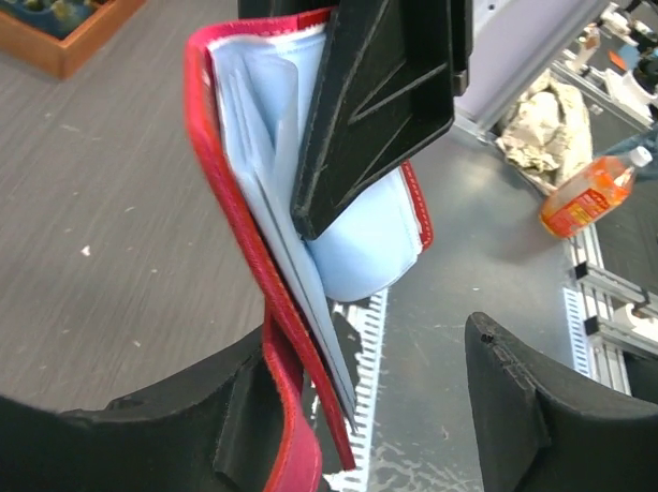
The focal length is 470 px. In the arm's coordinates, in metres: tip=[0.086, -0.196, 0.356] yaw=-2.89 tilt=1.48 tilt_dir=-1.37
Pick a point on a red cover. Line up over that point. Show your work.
Red cover: at (288, 321)
Spot straight below the gripper: (195, 475)
Offset right in the picture ≈ -0.035 m, after correcting for the viewing angle (in raw pixels, the point is right of the landing spot)
Offset up in the picture ≈ -0.016 m, after correcting for the viewing angle (in raw pixels, the point is above the landing spot)
Picture right, in the arm's axes = (cos(yaw), sin(yaw)) = (cos(-2.89), sin(-2.89)) = (-0.969, -0.249)
Picture up, in the arm's axes = (-sin(yaw), cos(yaw)) = (0.249, -0.969)
Move = offset right * picture right + offset up * picture up = -0.035 * (-0.969, -0.249) + (-0.016) * (0.249, -0.969) = (0.030, 0.024) m
Goal = tip + move = (0.086, -0.196) + (0.030, 0.024) = (0.116, -0.172) m
Length of the move = sqrt(0.030^2 + 0.024^2) = 0.038 m
Lined up already (within 0.02 m)? 0.038 >= 0.02, so no
